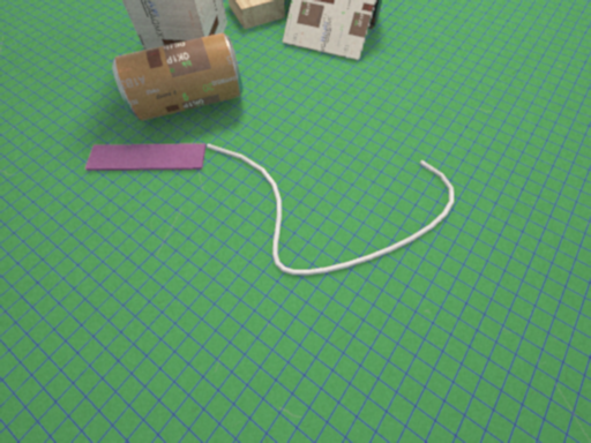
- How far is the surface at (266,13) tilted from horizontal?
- 90 degrees
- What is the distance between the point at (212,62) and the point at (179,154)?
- 100 millimeters
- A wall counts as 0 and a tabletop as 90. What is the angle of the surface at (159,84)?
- 33 degrees
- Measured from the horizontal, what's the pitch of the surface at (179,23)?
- 90 degrees
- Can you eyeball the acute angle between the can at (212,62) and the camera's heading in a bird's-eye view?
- 73 degrees
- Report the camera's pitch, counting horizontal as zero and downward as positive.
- 62 degrees
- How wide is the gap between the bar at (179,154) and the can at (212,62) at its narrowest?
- 27 millimeters
